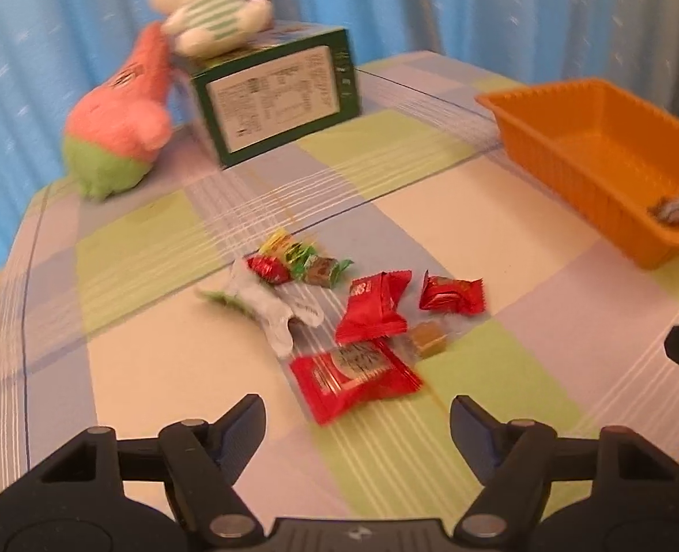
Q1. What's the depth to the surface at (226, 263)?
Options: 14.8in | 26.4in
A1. 14.8in

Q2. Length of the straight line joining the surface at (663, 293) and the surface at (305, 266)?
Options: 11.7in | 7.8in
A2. 11.7in

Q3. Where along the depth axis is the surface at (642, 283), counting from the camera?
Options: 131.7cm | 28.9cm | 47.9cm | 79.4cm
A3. 28.9cm

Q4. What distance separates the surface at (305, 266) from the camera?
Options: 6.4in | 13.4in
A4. 13.4in

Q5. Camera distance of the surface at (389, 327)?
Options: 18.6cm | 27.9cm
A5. 27.9cm

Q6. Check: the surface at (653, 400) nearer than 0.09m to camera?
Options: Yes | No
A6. No

